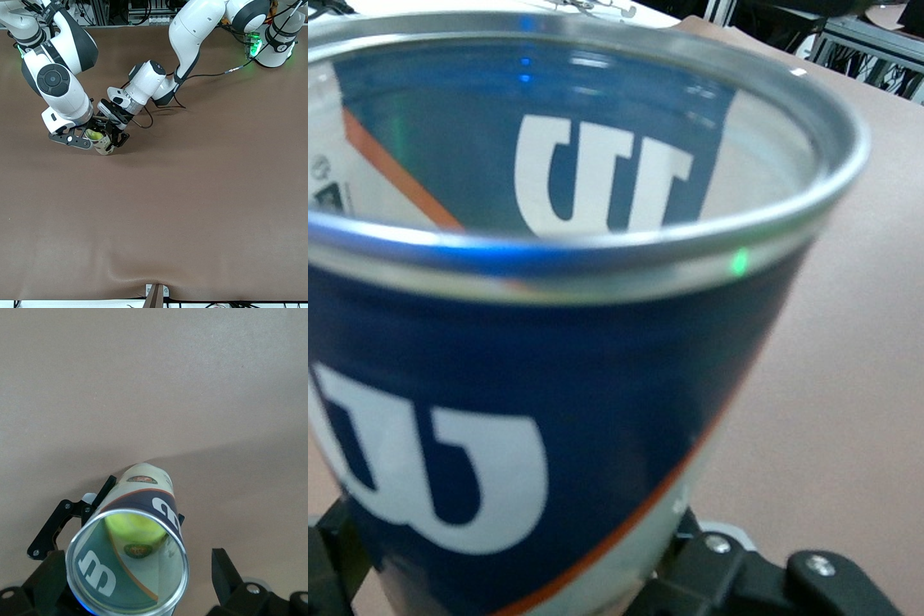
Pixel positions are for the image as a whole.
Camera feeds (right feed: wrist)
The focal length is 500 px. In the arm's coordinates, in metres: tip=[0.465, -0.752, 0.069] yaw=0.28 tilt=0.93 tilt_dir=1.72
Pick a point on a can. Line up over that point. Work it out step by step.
Can: pixel (523, 384)
Spot straight below the gripper: (500, 579)
Offset right in the image ≈ -0.011 m, ignoring height (the point only appears right of the landing spot because of the viewpoint)
Offset up in the image ≈ -0.037 m, ignoring height (the point only appears above the landing spot because of the viewpoint)
Image right, in the arm's axes = (cos(yaw), sin(yaw)) = (cos(0.28), sin(0.28)) = (0.961, 0.276)
Image up, in the arm's axes = (-sin(yaw), cos(yaw)) = (-0.276, 0.961)
Move = offset right · image right + offset up · image up = -0.011 · (0.961, 0.276) + (-0.037) · (-0.276, 0.961) = (0.000, -0.039) m
Target = tip + move = (0.465, -0.752) + (0.000, -0.039) = (0.465, -0.791) m
Distance to move = √(0.000² + (-0.039)²) = 0.039 m
Lined up to begin with (within 0.02 m)? 0.039 ≥ 0.02, so no
